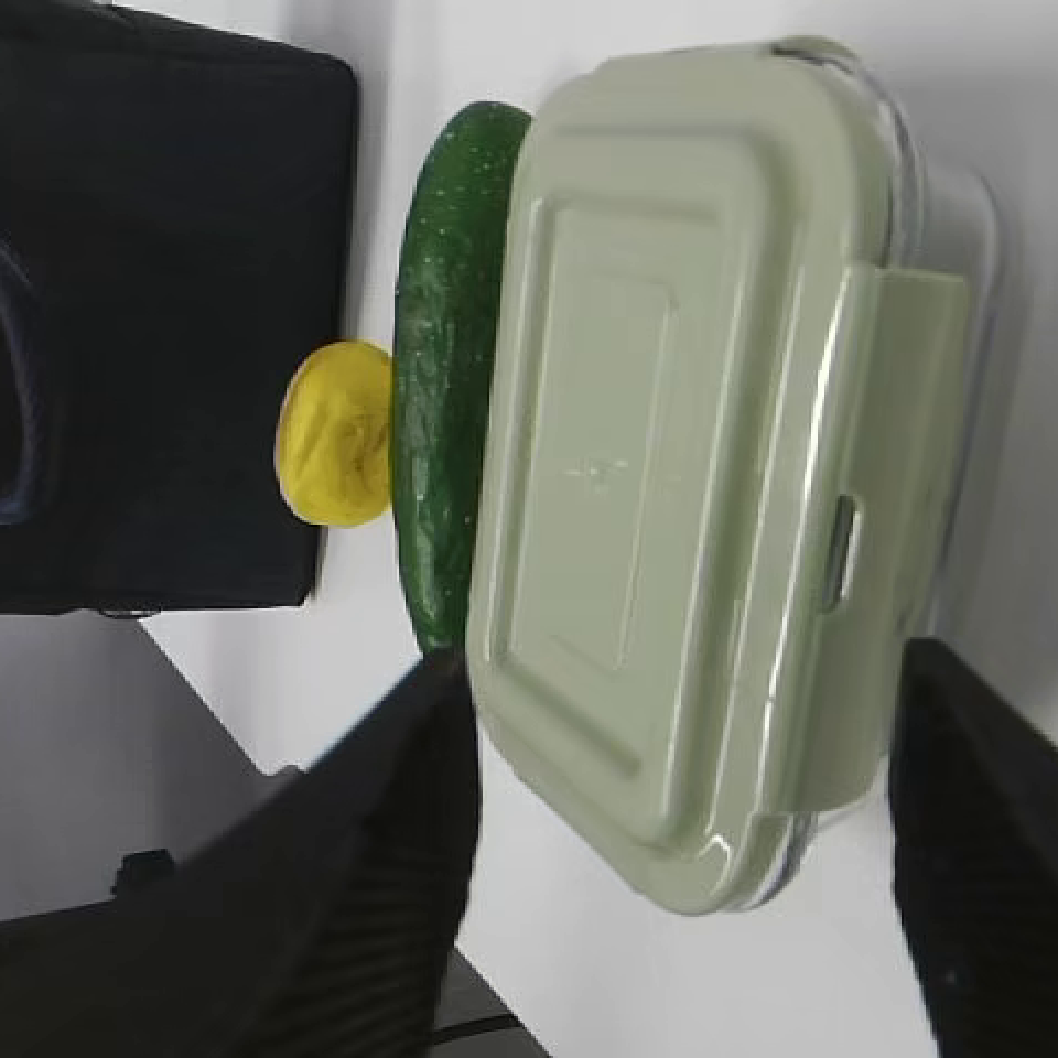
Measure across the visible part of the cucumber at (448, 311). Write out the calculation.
True size ~ 15.0 cm
Endpoints: (410, 618), (475, 104)
Size in pixels = sqrt((475 - 410)**2 + (618 - 104)**2) = 518 px
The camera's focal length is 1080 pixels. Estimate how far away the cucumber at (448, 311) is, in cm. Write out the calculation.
Distance from the camera = focal length * true size / size in pixels = 1080 * 15.0 / 518 = 31.3 cm
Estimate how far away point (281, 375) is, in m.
0.439
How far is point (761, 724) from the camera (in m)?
0.168
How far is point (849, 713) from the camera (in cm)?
17.3
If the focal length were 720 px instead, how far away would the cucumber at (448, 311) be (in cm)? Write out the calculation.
Distance from the camera = focal length * true size / size in pixels = 720 * 15.0 / 518 = 20.8 cm
